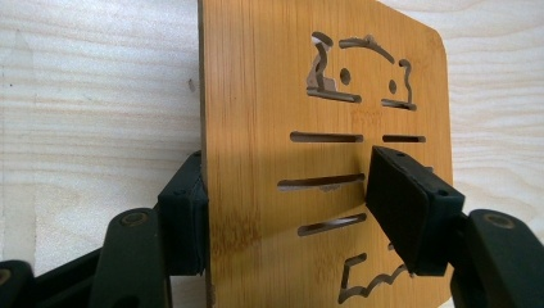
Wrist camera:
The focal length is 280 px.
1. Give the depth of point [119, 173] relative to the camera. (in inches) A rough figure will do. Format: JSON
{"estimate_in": 4}
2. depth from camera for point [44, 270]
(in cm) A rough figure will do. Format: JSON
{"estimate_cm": 10}
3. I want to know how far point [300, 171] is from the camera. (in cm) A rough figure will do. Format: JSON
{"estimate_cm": 9}
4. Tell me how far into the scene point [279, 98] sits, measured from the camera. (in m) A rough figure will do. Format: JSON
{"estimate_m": 0.08}
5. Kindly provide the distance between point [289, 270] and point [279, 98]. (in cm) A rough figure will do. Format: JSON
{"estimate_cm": 5}
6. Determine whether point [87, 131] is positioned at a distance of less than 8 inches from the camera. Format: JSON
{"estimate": true}
